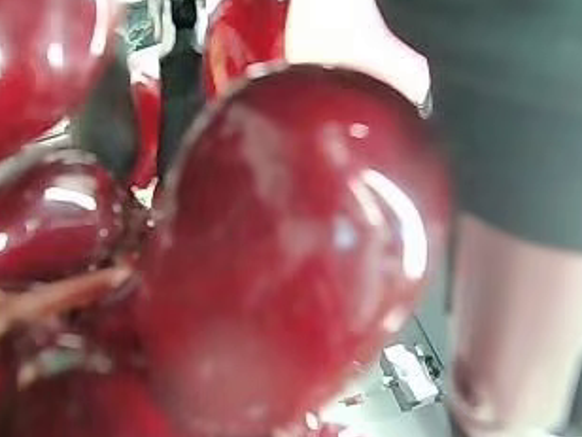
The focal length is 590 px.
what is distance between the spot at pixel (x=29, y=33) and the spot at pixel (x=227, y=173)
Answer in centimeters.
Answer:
2.9
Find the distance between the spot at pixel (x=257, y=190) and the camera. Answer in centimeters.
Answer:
6.6
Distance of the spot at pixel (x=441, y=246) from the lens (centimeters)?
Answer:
6.9
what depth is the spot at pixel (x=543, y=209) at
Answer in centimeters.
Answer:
6.4
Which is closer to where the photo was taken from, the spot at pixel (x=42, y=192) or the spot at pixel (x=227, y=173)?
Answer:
spot at pixel (x=227, y=173)
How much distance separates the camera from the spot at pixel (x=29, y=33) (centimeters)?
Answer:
6.9
